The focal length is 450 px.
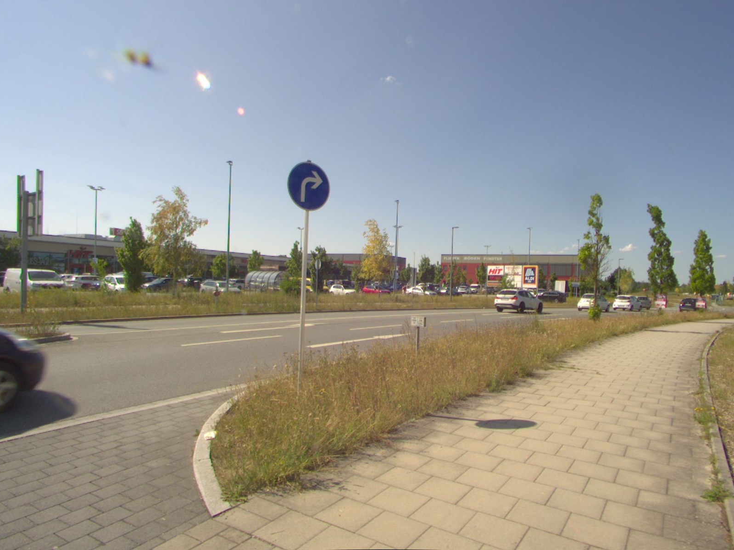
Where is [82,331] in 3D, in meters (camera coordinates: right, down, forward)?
(-7.74, 1.48, 12.53)

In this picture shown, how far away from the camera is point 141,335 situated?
1181 cm

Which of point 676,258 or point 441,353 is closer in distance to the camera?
point 441,353

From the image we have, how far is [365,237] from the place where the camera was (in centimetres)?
3963

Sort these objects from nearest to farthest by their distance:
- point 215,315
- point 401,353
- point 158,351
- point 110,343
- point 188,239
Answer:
point 401,353 → point 158,351 → point 110,343 → point 215,315 → point 188,239

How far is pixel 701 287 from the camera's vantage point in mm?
34999

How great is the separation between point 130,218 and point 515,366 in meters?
29.1

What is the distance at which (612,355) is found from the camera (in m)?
10.7

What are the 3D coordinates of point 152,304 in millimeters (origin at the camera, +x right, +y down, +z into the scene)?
(-9311, 1233, 19947)

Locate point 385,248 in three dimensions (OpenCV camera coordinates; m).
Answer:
(1.59, -2.17, 39.03)

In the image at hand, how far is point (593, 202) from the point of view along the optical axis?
19374 millimetres

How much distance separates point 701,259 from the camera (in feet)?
116

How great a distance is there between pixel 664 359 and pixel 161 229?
2440 cm

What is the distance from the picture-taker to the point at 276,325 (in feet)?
51.4

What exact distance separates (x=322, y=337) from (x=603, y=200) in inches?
547

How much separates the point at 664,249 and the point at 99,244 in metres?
69.5

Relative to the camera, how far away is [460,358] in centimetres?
880

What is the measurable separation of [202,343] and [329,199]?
6430 millimetres

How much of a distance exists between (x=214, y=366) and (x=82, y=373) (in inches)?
79.4

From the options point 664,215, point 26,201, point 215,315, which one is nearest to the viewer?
point 26,201

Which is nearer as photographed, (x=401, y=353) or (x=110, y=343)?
(x=401, y=353)

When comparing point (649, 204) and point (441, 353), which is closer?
point (441, 353)

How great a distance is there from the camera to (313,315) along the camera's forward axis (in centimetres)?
2170
